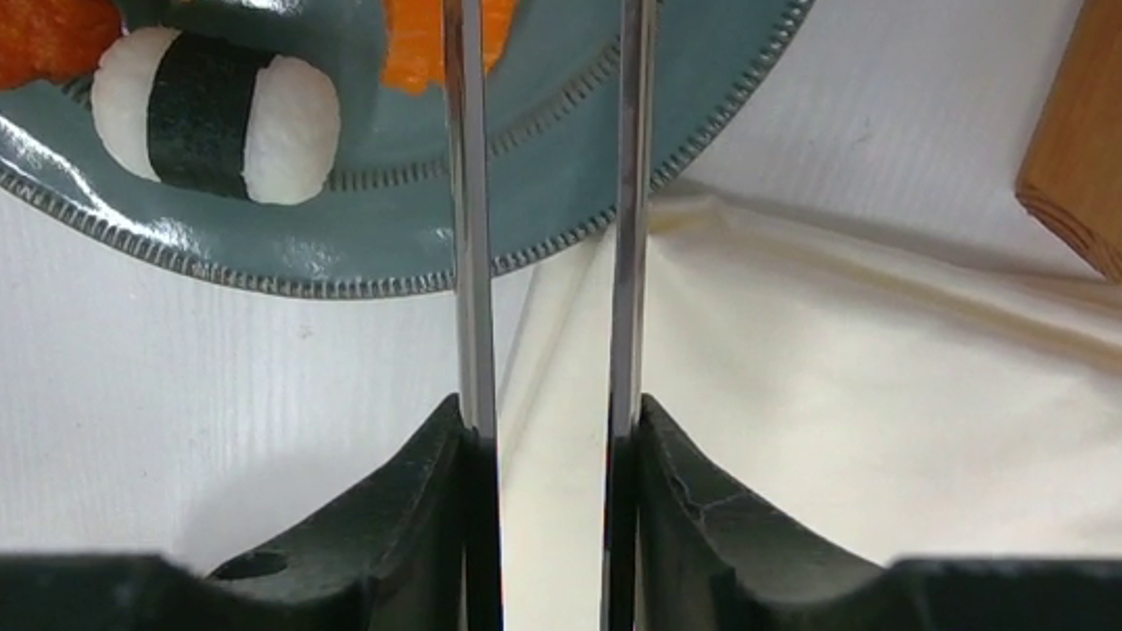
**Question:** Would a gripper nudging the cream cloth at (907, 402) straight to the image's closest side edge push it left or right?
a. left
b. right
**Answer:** b

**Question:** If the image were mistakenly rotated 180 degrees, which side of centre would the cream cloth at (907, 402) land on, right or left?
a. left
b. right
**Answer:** a

